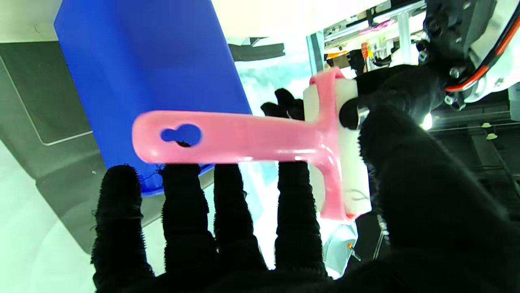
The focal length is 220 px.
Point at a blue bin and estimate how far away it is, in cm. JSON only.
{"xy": [145, 48], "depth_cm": 24.6}
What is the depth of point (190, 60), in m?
0.293
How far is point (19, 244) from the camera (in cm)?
33.9
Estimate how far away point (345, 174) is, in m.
0.163
